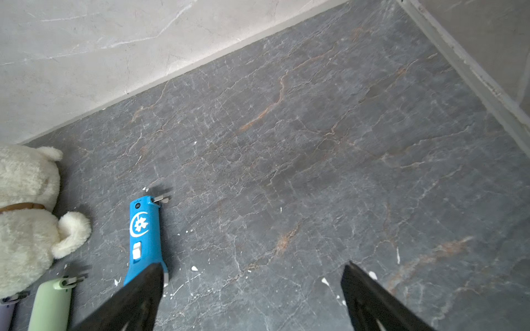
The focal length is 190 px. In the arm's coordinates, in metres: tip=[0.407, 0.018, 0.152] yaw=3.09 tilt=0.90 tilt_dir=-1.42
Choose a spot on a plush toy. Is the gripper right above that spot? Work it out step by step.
Plush toy: at (39, 238)
Going straight down, the gripper lands at: (285, 261)
Gap right in the picture ≈ -0.343 m
Gap up in the picture ≈ 0.023 m
Picture right, in the arm's axes = (cos(yaw), sin(yaw)) = (cos(3.09), sin(3.09)) = (-0.999, 0.052)
Picture up, in the arm's axes = (-sin(yaw), cos(yaw)) = (-0.052, -0.999)
Move = gap right × picture right + gap up × picture up = -0.343 × (-0.999, 0.052) + 0.023 × (-0.052, -0.999) = (0.341, -0.041) m
Goal = tip + move = (0.407, 0.018) + (0.341, -0.041) = (0.748, -0.023) m
Length of the move = √(0.341² + (-0.041)²) = 0.343 m
Lined up (within 0.02 m)? 0.343 ≥ 0.02, so no
